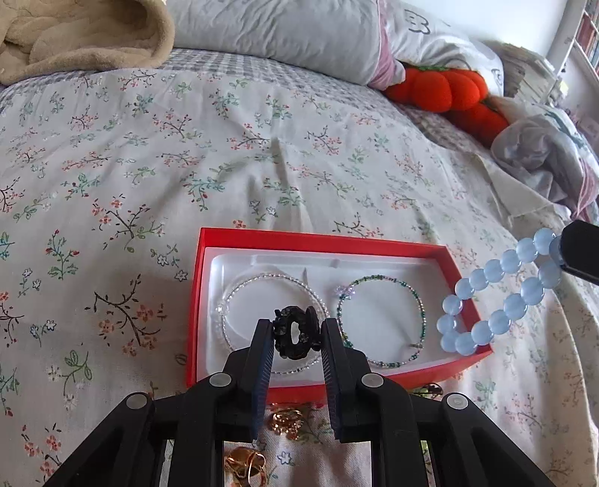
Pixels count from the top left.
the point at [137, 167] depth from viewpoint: 9.5 in
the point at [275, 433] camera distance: 5.5 in
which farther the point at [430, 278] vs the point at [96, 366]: The point at [430, 278]
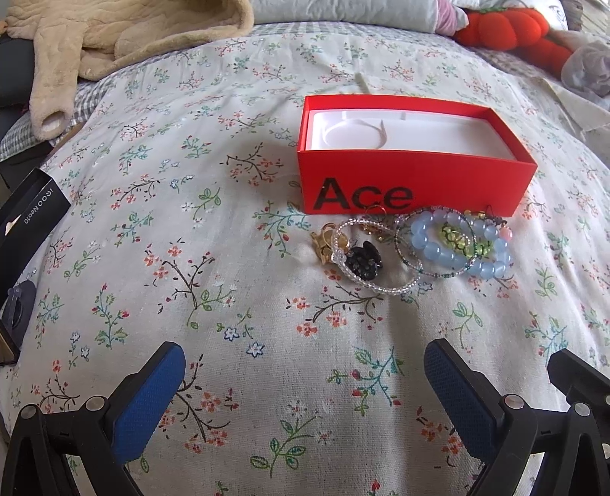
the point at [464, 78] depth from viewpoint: 14.6 in
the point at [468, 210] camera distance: 7.5 in
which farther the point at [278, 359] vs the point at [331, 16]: The point at [331, 16]
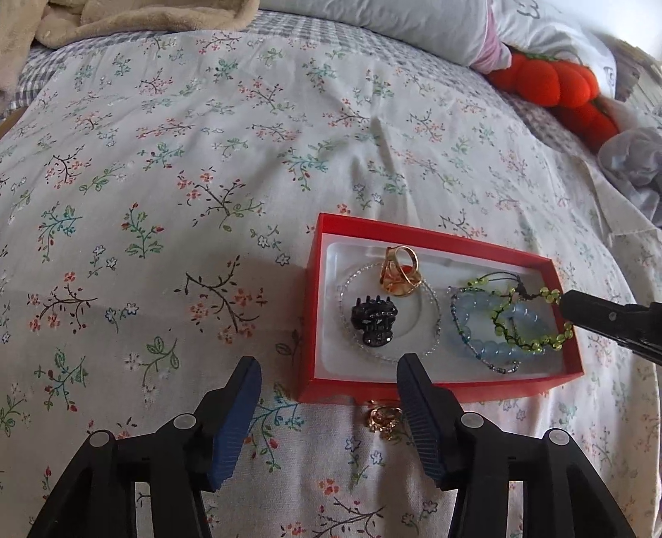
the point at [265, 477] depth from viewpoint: 5.3 in
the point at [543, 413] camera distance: 7.2 in
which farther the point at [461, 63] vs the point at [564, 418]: The point at [461, 63]
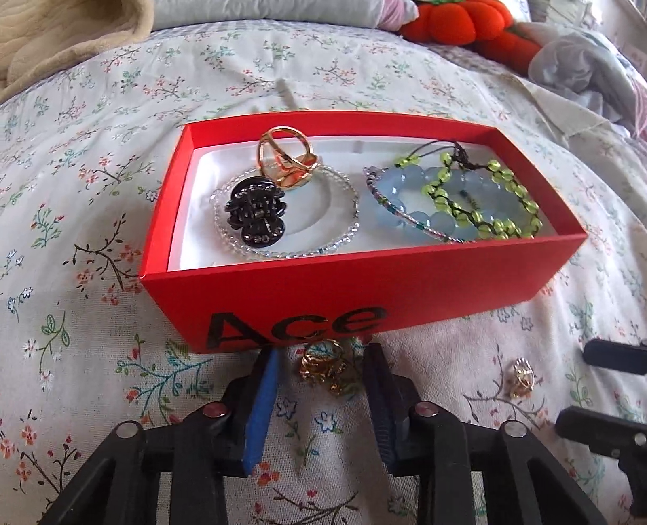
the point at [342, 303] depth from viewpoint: 3.8 in
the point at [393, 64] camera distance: 13.5 in
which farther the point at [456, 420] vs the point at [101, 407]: The point at [101, 407]
